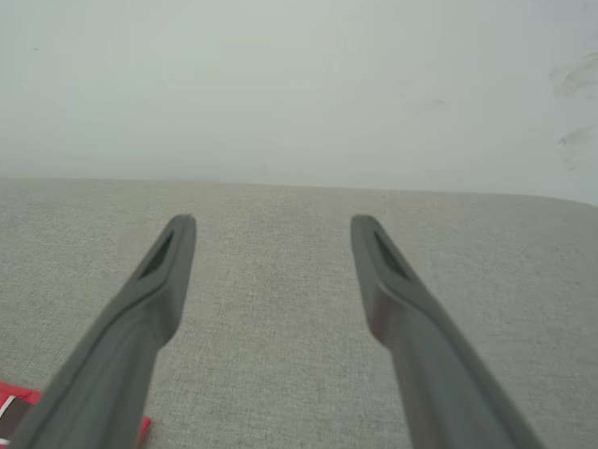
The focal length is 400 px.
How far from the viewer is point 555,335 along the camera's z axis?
0.993ft

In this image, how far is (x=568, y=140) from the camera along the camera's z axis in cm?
60.2

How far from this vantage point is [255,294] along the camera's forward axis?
12.91 inches

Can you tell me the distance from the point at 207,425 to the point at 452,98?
21.46 inches

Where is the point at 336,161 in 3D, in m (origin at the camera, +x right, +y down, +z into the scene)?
(0.062, -0.106, 0.657)

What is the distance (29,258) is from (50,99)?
413 mm

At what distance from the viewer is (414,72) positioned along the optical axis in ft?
1.879

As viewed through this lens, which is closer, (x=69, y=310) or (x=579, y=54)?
(x=69, y=310)

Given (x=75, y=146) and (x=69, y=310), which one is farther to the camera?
(x=75, y=146)

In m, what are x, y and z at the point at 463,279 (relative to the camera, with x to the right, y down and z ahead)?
(0.141, 0.047, 0.350)

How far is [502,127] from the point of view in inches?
23.68

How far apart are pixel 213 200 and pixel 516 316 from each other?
328 mm

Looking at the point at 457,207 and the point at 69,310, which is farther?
the point at 457,207

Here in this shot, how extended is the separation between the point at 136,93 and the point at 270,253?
0.427m

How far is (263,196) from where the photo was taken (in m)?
0.482

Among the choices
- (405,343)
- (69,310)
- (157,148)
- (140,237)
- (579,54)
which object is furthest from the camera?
(157,148)

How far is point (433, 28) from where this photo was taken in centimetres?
53.9

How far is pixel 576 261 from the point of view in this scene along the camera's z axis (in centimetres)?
37.8

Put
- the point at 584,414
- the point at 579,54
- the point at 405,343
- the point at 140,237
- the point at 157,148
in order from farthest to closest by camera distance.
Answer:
the point at 157,148
the point at 579,54
the point at 140,237
the point at 584,414
the point at 405,343

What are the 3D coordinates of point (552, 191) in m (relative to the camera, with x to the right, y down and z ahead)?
(0.405, -0.054, 0.646)

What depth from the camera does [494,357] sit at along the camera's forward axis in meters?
0.284

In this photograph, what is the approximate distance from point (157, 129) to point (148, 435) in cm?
53.5

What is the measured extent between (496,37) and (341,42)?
21.1cm
